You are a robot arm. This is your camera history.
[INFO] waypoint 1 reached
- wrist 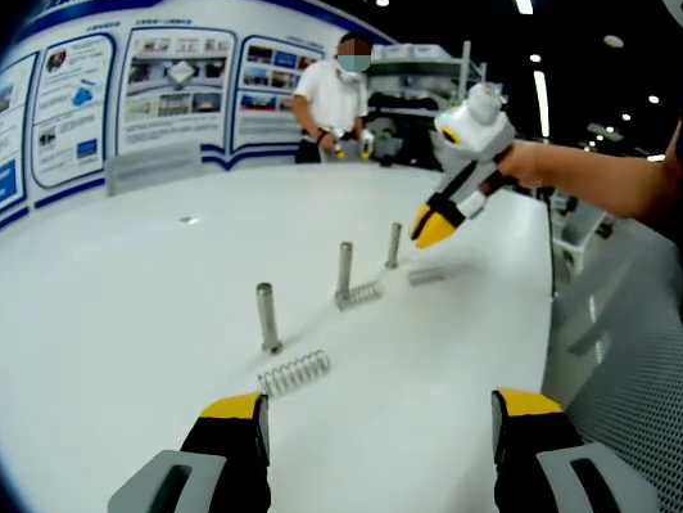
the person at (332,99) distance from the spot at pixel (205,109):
1.11 m
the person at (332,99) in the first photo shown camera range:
1.41 m
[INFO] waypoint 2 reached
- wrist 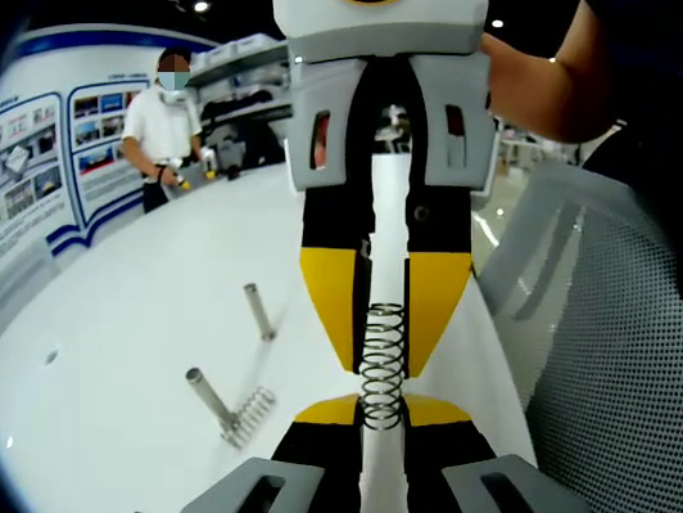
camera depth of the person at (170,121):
1.10 m
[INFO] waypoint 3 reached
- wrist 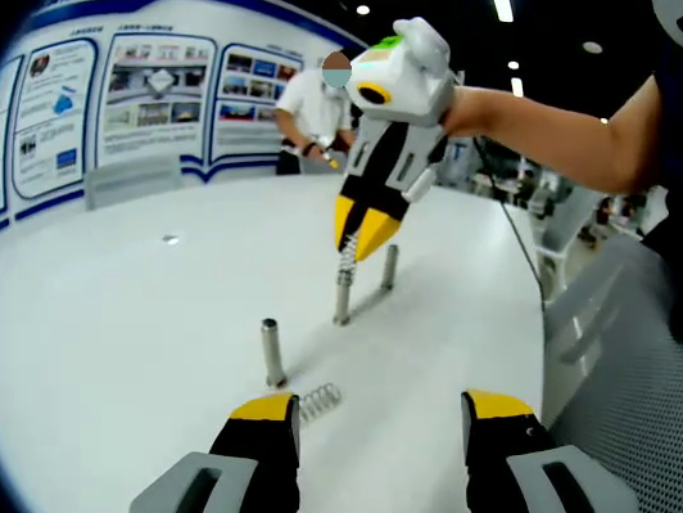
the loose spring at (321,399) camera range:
0.18 m
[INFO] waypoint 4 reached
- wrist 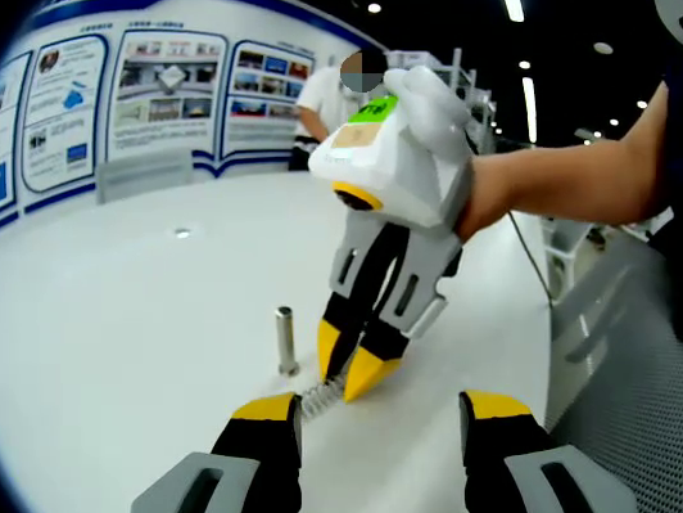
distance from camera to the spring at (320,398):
0.18 m
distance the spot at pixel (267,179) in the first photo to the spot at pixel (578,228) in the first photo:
1.30 m
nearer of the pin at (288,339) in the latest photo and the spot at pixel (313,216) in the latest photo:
the pin at (288,339) in the latest photo
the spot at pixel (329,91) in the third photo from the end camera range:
0.10 m
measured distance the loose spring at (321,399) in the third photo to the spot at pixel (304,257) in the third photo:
0.26 m
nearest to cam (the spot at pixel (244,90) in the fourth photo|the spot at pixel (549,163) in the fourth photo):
the spot at pixel (549,163) in the fourth photo
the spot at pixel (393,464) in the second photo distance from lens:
0.13 m
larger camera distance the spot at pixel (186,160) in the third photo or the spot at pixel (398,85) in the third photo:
the spot at pixel (186,160) in the third photo
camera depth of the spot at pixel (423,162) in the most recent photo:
0.12 m
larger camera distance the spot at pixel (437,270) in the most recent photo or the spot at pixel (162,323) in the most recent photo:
the spot at pixel (162,323) in the most recent photo
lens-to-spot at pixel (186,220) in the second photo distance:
0.71 m
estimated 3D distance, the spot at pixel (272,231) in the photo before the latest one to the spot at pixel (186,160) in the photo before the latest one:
1.87 m
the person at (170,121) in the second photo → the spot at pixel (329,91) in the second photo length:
1.51 m
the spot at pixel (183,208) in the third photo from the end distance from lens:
0.87 m
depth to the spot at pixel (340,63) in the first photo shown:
1.31 m
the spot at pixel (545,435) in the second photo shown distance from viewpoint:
0.13 m
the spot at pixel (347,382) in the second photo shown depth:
0.19 m
